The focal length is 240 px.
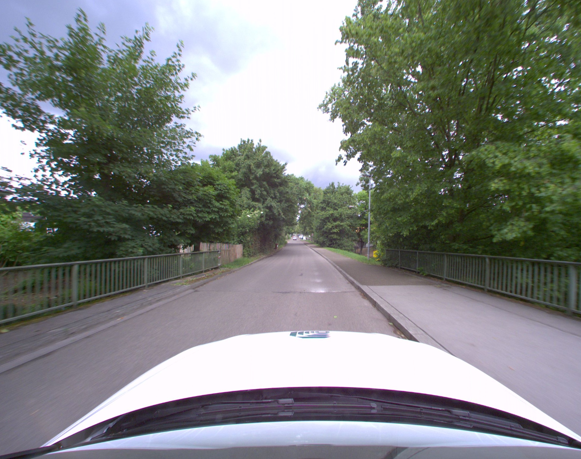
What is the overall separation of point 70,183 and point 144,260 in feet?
17.2

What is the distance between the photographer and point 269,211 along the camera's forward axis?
25.5m

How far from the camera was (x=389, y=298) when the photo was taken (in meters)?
5.71

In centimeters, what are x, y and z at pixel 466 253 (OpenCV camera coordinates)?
(532, 73, 700)

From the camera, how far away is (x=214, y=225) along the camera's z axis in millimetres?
12771

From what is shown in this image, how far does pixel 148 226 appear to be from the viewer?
386 inches

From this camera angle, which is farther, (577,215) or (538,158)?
(538,158)

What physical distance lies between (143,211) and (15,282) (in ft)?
18.3

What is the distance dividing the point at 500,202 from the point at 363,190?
19.0 meters

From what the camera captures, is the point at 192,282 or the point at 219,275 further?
the point at 219,275

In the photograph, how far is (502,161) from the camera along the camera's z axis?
17.0ft

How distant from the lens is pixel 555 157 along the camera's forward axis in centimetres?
517

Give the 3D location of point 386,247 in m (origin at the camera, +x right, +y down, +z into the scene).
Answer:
(5.90, 1.10, 14.54)

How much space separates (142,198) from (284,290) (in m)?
8.55

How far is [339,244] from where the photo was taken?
142 feet

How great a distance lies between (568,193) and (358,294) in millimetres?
4786

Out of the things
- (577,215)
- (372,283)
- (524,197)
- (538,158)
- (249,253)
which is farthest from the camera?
(249,253)

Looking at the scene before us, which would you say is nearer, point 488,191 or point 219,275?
point 488,191

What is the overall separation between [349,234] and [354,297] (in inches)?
1596

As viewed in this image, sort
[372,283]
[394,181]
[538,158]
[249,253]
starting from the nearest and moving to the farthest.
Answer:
[538,158] → [372,283] → [394,181] → [249,253]

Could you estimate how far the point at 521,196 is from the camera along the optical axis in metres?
5.37

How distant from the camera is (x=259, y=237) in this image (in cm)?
2395

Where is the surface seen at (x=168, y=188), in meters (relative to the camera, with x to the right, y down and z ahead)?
(-4.83, -1.60, 10.16)
